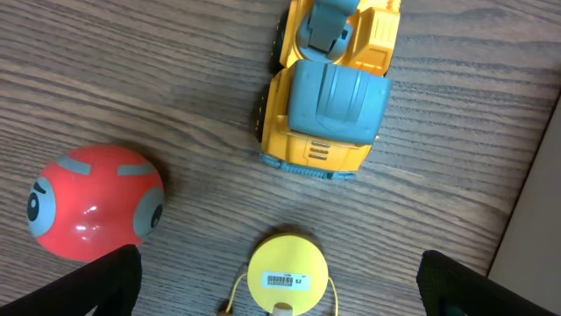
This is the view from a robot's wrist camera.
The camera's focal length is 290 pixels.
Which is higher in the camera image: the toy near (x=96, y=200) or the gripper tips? In the camera image, the toy near (x=96, y=200) appears higher than the gripper tips.
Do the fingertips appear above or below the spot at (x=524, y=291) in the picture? In the picture, the fingertips are above the spot at (x=524, y=291).
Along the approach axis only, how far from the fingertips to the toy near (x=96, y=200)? Moving straight along its axis, the tool tip reaches the level of the toy near (x=96, y=200) after 3.0 centimeters.
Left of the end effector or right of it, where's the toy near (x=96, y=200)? For alignment with the toy near (x=96, y=200), the direction of travel is left.
